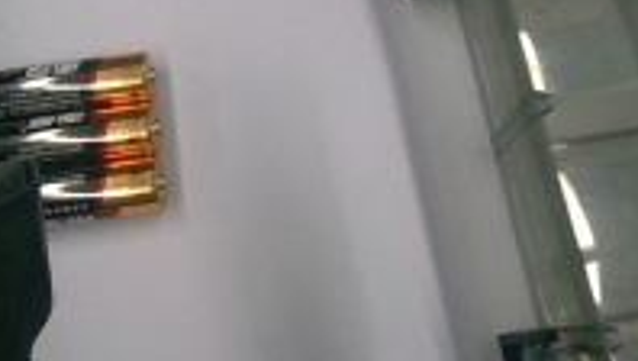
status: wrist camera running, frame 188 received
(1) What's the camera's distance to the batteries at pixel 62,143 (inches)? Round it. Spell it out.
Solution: Seven inches.
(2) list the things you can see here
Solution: batteries, white surface, clear plastic object, dark gripper part
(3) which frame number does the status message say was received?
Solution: frame 188
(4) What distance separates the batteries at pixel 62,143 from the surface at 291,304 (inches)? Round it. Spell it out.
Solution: Three inches.
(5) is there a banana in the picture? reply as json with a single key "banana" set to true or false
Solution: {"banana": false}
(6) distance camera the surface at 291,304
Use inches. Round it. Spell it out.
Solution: Seven inches.
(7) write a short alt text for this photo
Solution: three black and copper-coloured batteries lie side by side on a white surface, with a clear plastic object to the right.
